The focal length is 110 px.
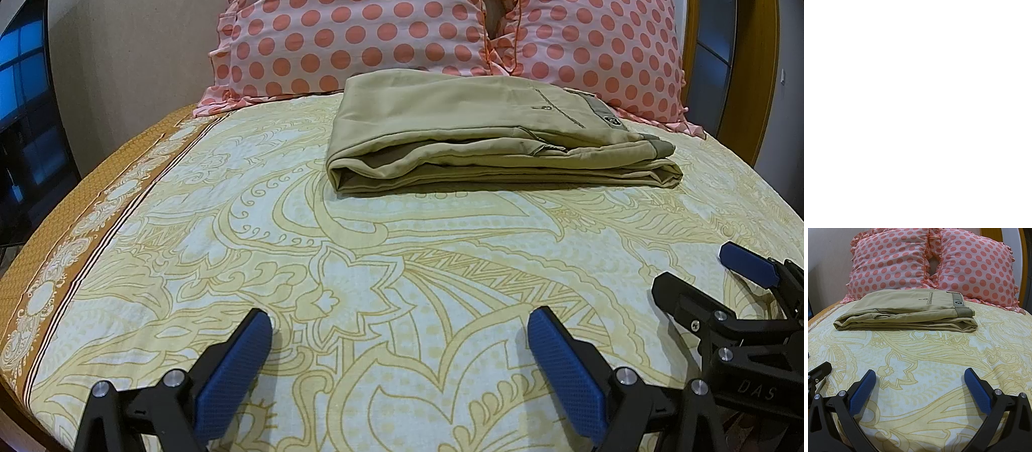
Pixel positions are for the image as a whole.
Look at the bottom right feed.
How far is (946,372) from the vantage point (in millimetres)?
120

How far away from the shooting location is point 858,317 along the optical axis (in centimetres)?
18.7

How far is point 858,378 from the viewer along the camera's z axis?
111mm

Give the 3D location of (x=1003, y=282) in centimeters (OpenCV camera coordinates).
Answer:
(35.3, -24.7, 29.8)

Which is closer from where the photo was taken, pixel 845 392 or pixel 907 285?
pixel 845 392

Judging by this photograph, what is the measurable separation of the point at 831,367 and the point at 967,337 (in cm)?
22.8

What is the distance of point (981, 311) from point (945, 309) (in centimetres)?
17.0

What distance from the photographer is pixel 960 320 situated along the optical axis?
7.43 inches

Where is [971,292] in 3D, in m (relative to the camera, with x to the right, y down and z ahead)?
(0.208, -0.192, 0.365)

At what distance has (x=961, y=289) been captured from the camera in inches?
14.64

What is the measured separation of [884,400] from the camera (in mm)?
92

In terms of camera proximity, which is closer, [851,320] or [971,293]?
[851,320]

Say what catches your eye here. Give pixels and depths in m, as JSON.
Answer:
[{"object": "pants", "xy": [906, 312], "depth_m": 0.199}, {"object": "waistband", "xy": [958, 301], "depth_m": 0.278}]

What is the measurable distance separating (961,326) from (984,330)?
0.053m

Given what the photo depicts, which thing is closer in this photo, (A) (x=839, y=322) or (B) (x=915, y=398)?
(B) (x=915, y=398)

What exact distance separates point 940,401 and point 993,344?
133 mm

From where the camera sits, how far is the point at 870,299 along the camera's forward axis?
0.305 m

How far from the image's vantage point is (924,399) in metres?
0.094
